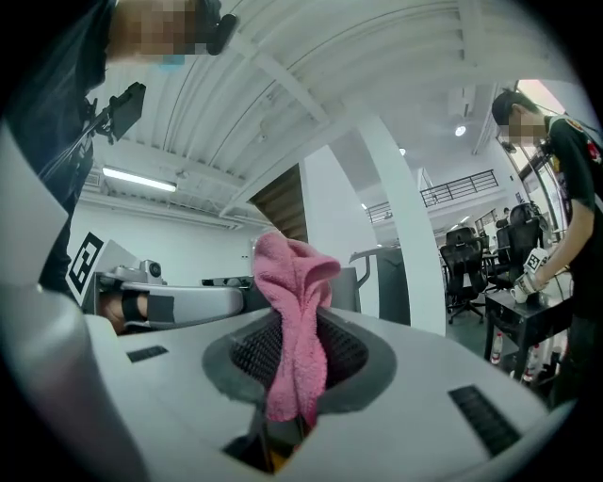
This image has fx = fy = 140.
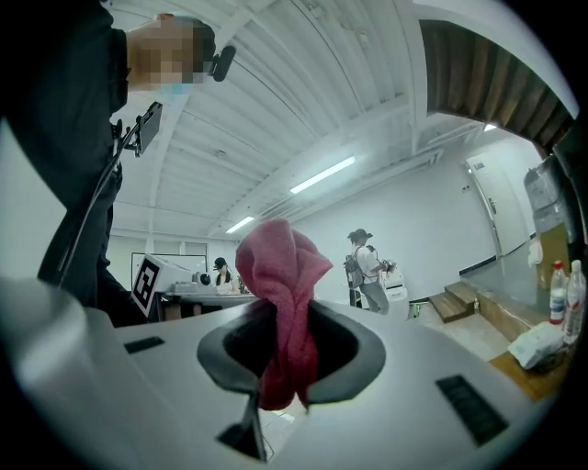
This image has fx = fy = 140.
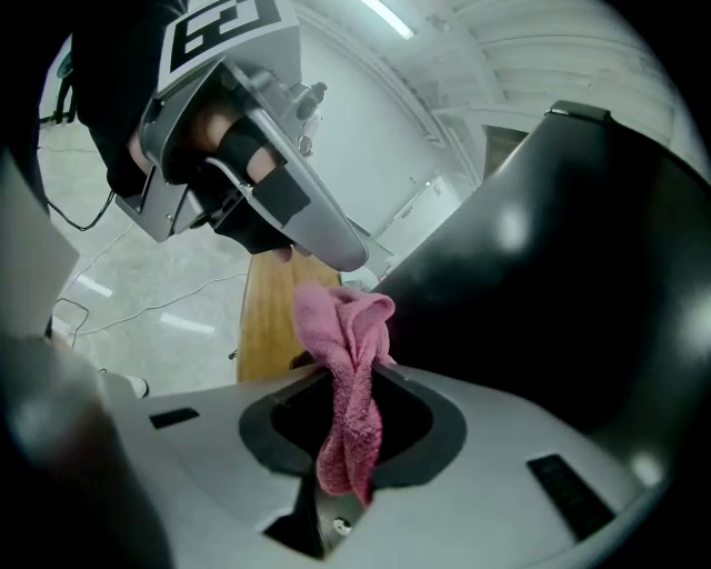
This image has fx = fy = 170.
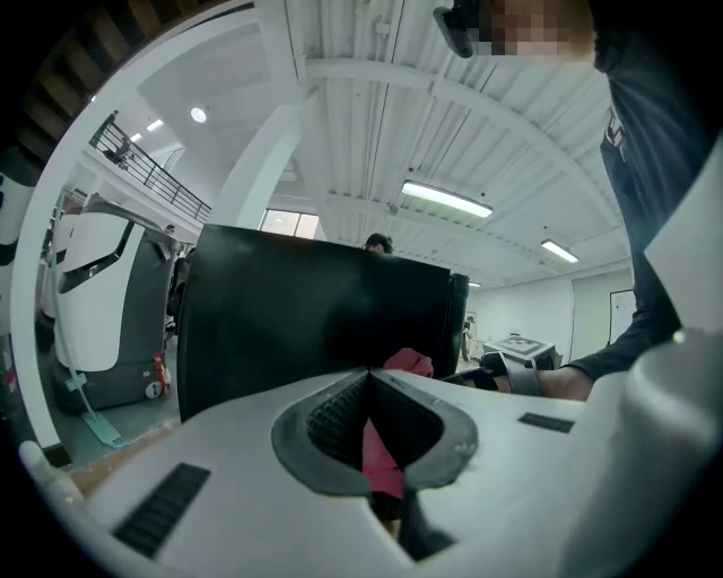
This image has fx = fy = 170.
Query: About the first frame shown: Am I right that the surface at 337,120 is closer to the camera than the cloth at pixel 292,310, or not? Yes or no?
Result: No
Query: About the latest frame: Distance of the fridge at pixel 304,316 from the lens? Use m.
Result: 0.19 metres
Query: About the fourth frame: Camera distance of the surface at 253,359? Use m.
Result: 0.17 metres
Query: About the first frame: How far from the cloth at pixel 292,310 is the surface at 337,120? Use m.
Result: 1.82 metres
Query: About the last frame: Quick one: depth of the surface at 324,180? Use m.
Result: 2.23 metres
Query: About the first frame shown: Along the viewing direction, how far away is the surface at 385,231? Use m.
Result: 5.90 metres
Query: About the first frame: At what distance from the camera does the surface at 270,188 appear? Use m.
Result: 2.52 metres
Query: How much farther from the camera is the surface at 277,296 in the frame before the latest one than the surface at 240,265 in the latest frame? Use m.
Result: 0.15 metres
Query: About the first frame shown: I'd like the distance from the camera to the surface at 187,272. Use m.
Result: 2.66 metres
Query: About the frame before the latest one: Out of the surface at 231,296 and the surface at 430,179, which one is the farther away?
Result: The surface at 430,179
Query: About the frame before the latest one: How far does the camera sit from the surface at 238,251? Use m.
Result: 1.34 metres
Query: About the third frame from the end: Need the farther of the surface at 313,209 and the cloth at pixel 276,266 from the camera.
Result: The surface at 313,209
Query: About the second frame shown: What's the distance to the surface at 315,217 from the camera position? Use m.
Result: 3.66 metres
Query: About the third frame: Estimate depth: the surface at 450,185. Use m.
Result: 3.19 metres
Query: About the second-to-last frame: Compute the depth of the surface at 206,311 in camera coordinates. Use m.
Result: 0.84 metres
